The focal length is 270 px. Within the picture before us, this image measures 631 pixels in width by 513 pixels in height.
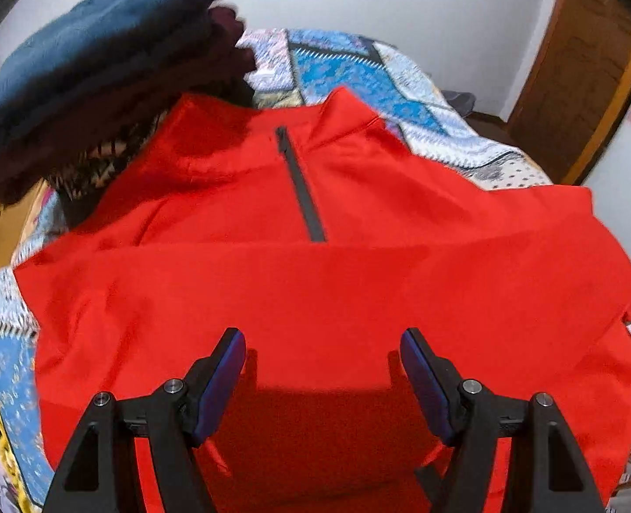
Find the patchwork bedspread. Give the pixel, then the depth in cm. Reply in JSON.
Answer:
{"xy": [366, 77], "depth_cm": 45.4}

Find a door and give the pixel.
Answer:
[577,82]

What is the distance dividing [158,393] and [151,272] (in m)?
0.120

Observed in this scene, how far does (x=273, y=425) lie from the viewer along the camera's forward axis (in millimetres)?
117

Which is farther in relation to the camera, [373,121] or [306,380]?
[373,121]

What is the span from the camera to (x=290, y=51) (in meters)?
0.425

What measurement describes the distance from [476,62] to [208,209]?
75.16 inches

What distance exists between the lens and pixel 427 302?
0.525 feet

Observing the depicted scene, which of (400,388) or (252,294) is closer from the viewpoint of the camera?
(400,388)

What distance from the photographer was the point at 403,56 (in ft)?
1.739

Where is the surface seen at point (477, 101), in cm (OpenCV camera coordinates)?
(116.3, -113.2, 144.7)

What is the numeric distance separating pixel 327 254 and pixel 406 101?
16.92 inches

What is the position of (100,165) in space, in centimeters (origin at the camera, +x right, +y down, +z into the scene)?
(-19.9, -8.5, 17.9)

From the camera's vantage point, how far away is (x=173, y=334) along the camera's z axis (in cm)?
14.2

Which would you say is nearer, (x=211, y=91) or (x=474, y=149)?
(x=211, y=91)

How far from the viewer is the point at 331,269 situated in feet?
0.563

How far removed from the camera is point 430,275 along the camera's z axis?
0.171 metres

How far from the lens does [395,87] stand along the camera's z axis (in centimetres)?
46.4

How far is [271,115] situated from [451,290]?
0.237 metres
